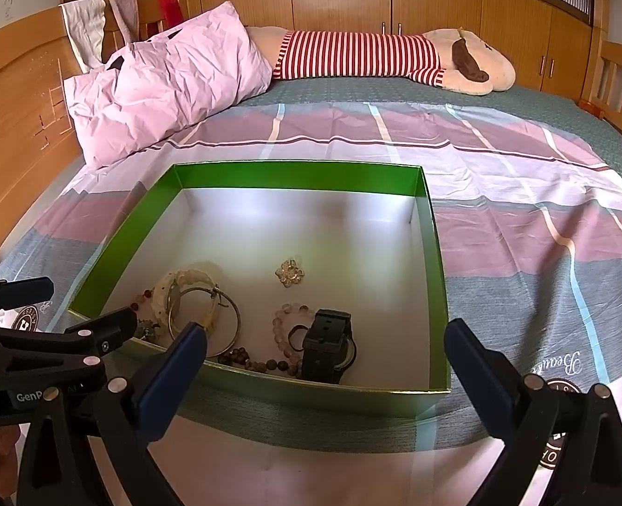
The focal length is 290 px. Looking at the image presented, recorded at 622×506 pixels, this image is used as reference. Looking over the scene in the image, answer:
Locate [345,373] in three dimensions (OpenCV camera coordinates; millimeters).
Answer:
(24, 90, 199)

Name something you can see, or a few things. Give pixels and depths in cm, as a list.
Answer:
- striped plush toy [378,55]: 72.9 cm
- pink pillow [169,83]: 49.6 cm
- bed [494,97]: 66.3 cm
- striped sheet [541,227]: 27.5 cm
- green box [285,176]: 28.4 cm

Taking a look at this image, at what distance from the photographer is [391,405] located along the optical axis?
14.1 centimetres

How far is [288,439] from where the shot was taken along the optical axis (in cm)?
16.8

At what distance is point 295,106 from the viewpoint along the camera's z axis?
58.6 centimetres

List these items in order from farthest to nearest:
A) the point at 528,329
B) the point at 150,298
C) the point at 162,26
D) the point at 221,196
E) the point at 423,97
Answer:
the point at 162,26 → the point at 423,97 → the point at 221,196 → the point at 150,298 → the point at 528,329

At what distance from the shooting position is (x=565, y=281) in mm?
205

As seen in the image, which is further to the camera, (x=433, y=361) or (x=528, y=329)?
(x=528, y=329)

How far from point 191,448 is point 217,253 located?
19.7 centimetres

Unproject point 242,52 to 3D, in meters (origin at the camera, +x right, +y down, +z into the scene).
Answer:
(-0.184, -0.515, 0.594)

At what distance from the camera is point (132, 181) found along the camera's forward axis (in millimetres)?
438

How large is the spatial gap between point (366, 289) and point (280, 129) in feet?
1.26

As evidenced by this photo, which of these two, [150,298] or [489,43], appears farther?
[489,43]

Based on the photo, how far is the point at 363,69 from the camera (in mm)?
764

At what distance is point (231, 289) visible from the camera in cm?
26.3

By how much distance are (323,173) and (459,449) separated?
0.27m

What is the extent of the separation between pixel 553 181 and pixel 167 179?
0.57m

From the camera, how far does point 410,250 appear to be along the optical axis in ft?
0.90
